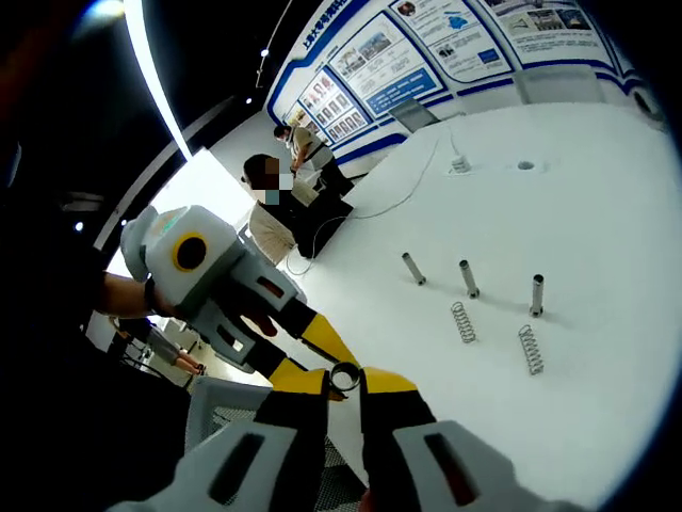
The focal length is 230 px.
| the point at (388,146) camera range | 9 ft |
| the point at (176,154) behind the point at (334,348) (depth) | 9 ft |
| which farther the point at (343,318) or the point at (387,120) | the point at (387,120) |
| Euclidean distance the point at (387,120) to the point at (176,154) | 13 ft |
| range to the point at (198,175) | 11 ft |
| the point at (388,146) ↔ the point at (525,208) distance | 10 ft |
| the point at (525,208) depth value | 1 ft |
